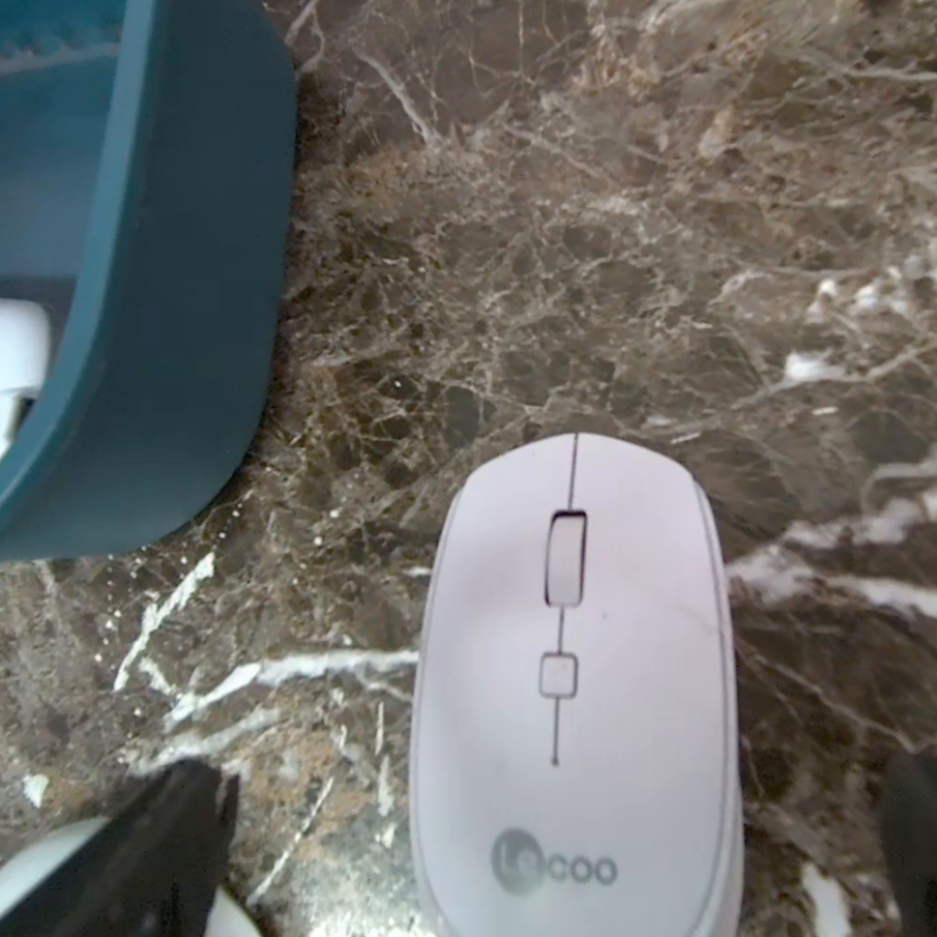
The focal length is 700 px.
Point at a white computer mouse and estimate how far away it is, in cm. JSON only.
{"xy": [576, 690], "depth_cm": 11.8}
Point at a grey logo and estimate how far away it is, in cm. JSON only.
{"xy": [521, 861], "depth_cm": 11.2}
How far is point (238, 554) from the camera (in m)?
0.170
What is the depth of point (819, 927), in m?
0.128
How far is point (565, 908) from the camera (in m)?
0.110
